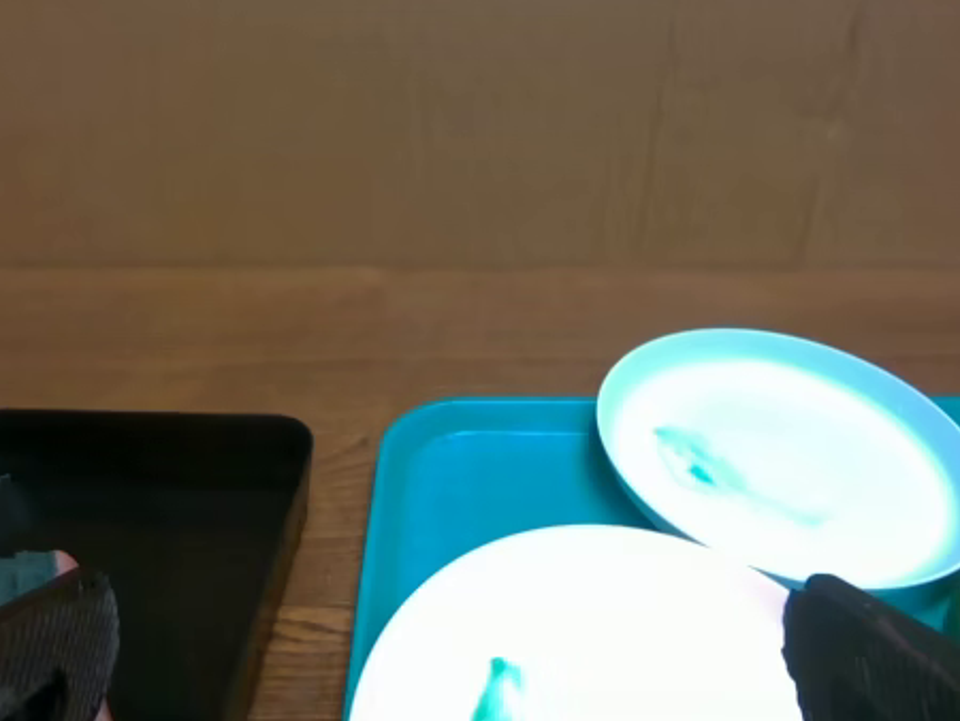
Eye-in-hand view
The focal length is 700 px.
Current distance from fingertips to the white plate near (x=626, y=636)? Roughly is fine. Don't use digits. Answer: Eight inches
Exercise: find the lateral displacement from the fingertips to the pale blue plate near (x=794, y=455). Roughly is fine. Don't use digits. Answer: Right: seven inches
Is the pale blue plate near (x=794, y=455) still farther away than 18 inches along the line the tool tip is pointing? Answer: No
